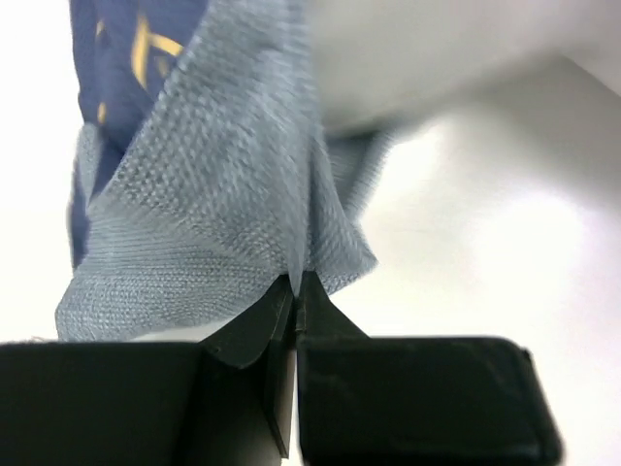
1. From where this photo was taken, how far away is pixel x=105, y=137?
about 20.5 cm
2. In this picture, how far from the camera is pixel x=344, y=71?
about 21.7 cm
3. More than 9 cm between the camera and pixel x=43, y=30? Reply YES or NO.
YES
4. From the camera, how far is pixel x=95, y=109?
about 20.9 cm
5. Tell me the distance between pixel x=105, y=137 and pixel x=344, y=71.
about 13.8 cm
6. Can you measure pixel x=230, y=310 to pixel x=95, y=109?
about 13.9 cm
